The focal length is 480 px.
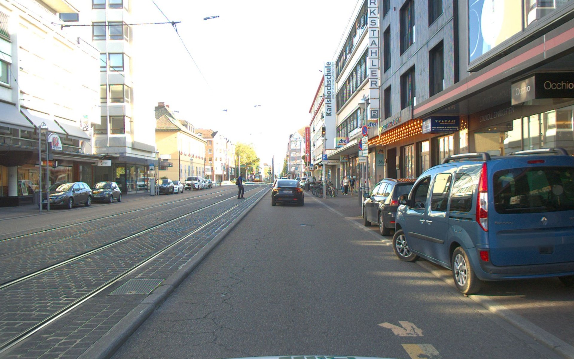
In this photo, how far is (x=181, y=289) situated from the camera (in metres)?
6.63

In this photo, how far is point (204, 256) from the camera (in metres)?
9.08

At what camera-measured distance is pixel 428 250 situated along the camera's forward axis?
814 cm

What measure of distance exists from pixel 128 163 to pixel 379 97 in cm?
3081

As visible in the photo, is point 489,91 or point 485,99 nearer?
point 489,91

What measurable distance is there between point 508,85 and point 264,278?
7.76 m

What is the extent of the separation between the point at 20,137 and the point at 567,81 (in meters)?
30.5

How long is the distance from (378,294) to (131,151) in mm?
50835

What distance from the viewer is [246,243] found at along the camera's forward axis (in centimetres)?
1135

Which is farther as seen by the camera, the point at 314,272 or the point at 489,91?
the point at 489,91

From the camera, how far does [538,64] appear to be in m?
9.41

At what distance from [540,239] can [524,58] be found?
201 inches

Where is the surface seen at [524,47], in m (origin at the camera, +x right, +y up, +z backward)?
(4.69, 2.48, -9.73)

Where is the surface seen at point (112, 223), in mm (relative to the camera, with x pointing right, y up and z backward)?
(-6228, -1530, -16739)

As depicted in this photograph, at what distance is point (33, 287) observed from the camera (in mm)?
6697

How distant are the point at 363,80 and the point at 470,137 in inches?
855

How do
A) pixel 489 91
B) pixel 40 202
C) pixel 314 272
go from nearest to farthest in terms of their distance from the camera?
1. pixel 314 272
2. pixel 489 91
3. pixel 40 202

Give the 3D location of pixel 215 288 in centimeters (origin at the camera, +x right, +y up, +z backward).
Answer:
(-105, -148, -672)

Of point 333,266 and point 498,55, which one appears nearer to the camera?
point 333,266

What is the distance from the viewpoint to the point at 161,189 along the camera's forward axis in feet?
168

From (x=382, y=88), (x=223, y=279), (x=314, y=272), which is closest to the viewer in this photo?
(x=223, y=279)

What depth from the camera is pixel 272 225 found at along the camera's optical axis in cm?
1584

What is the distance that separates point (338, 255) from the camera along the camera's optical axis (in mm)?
9782
